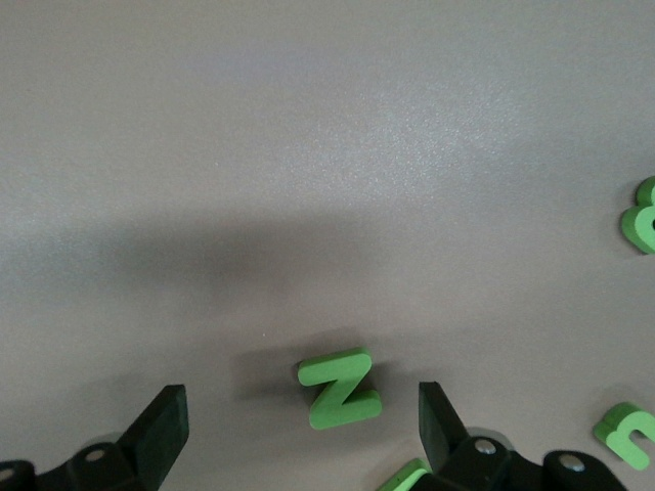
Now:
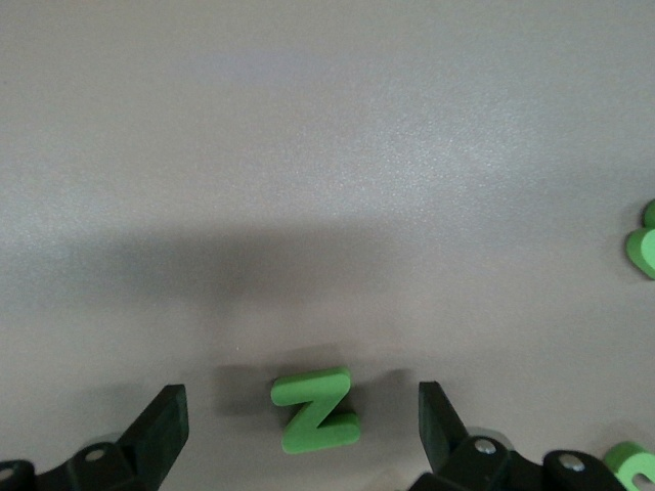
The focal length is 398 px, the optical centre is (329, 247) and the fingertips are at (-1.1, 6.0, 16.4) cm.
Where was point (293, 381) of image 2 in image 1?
[317, 362]
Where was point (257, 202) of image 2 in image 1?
[276, 195]
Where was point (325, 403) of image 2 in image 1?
[348, 381]
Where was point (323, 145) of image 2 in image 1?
[338, 139]
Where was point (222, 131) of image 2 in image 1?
[240, 129]
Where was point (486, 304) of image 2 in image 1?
[494, 283]
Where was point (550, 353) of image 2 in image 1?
[552, 325]
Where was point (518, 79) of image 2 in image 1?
[519, 70]
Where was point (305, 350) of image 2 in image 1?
[327, 333]
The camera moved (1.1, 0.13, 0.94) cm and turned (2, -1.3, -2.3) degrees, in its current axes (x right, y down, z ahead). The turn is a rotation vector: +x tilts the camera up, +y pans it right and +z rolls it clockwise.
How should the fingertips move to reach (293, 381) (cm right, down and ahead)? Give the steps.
In image 1: (317, 362)
Lens distortion: small
With the camera's turn undone = (317, 362) rotated by (-2, 1.3, 2.3) degrees = (321, 377)
Parallax in x = 321 - 293 = 28 px
Pixels from centre = 321 - 329 = -8 px
Depth = (focal length * move right - pixels from centre * move ahead) / parallax = (398 * 1.1 - (-8) * 0.94) / 28 = (437.8 - (-7.52)) / 28 = 445.32 / 28 = 15.9 cm
Right of the camera = (x - centre x) * depth / focal length = (293 - 329) * 15.9 / 398 = -1.4 cm
Down from the camera = (y - centre y) * depth / focal length = (381 - 247) * 15.9 / 398 = 5.4 cm
Offset = (right, down, depth) - fingertips = (-1.4, 5.4, 15.9) - (-1.1, 6.0, 16.4) = (-0.3, -0.6, -0.5) cm
If I closed now, would that point be between the fingertips? yes
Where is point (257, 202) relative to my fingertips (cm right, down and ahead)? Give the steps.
In image 1: (276, 195)
Lens distortion: small
With the camera's turn undone = (276, 195) rotated by (-2, 1.3, 2.3) degrees = (287, 207)
Parallax in x = 287 - 257 = 30 px
Pixels from centre = 287 - 329 = -42 px
Depth = (focal length * move right - pixels from centre * move ahead) / parallax = (398 * 1.1 - (-42) * 0.94) / 30 = (437.8 - (-39.48)) / 30 = 477.28 / 30 = 15.9 cm
Right of the camera = (x - centre x) * depth / focal length = (257 - 329) * 15.9 / 398 = -2.9 cm
Down from the camera = (y - centre y) * depth / focal length = (202 - 247) * 15.9 / 398 = -1.8 cm
Offset = (right, down, depth) - fingertips = (-2.9, -1.8, 15.9) - (-1.1, 6.0, 16.4) = (-1.8, -7.8, -0.5) cm
If I closed now, would that point be between the fingertips? no
